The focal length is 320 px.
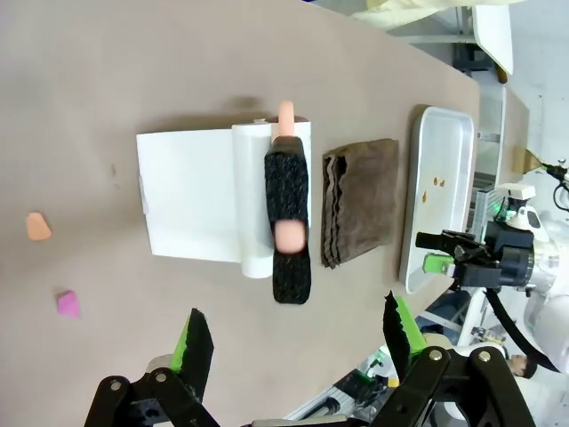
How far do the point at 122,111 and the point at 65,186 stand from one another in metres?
0.072

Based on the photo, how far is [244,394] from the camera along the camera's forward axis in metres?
0.393

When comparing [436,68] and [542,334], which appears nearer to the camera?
[542,334]

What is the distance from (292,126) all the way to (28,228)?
21.8cm

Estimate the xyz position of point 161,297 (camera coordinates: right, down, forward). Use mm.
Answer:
(-121, 63, 279)

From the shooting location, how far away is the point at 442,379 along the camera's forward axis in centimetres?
8.8

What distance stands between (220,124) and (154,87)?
72mm

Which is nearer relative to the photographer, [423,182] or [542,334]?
[542,334]

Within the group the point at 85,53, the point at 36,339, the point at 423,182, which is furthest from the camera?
the point at 423,182

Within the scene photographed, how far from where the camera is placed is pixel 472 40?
0.955 metres

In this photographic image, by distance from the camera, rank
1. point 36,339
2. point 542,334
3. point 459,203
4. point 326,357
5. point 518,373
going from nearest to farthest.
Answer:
point 36,339 < point 542,334 < point 326,357 < point 459,203 < point 518,373

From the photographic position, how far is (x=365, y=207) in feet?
1.451

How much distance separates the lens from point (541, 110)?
8.701 feet

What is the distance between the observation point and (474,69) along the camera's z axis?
111.68 inches

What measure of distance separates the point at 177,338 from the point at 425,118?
52.8 centimetres

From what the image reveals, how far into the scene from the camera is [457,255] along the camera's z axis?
0.381 m

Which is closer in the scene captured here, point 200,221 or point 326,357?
point 200,221

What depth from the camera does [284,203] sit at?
151 millimetres

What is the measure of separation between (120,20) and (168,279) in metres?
0.229

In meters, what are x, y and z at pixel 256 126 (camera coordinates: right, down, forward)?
(-0.022, -0.065, 0.194)

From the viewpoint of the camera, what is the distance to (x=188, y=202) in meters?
0.236

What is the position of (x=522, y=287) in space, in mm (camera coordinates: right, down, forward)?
(318, 79, 357)

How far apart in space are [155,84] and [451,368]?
26.6cm
